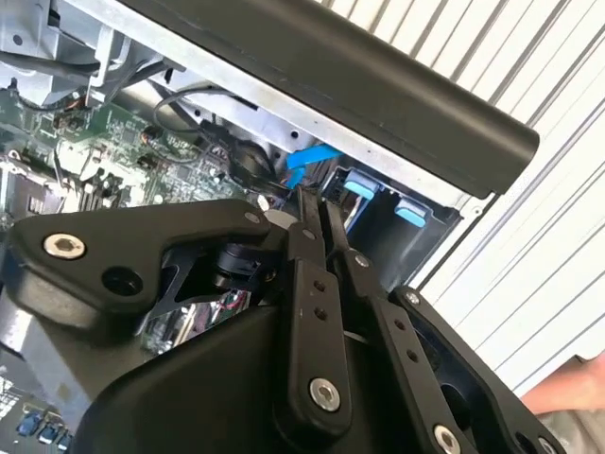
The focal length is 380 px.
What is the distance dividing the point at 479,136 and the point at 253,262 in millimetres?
124

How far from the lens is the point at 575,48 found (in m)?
0.281

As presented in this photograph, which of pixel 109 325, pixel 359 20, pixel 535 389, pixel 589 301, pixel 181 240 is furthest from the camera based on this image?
pixel 535 389

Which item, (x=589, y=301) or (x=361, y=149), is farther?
(x=589, y=301)

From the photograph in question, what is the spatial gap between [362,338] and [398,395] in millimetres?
22

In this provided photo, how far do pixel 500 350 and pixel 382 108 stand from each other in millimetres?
368

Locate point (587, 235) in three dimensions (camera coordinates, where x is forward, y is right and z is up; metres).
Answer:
(0.343, 0.265, -0.010)

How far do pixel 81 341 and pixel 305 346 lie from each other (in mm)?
41

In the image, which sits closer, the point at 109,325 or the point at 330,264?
the point at 109,325

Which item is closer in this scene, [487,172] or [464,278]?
[487,172]

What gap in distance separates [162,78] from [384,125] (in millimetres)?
156

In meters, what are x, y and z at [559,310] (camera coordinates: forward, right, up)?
(0.384, 0.267, -0.088)

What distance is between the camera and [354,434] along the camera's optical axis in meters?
0.068

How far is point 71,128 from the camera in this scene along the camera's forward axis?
352 millimetres

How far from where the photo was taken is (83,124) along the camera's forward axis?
13.77 inches

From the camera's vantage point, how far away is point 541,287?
374 mm

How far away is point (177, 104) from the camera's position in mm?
340

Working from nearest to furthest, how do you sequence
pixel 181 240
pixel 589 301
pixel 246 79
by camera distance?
pixel 181 240 → pixel 246 79 → pixel 589 301

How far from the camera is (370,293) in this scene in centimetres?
11.1

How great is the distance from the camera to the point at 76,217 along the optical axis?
0.253 feet

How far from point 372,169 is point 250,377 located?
149 mm

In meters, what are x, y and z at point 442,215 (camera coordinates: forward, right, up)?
(0.202, 0.077, 0.005)

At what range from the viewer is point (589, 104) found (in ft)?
0.971
